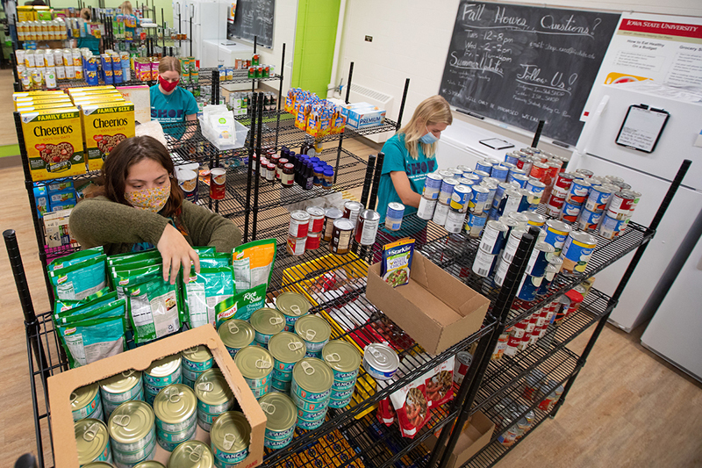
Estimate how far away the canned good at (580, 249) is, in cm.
166.5
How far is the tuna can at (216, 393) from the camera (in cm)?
98.0
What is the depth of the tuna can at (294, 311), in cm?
133.6
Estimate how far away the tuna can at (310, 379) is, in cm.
109.3
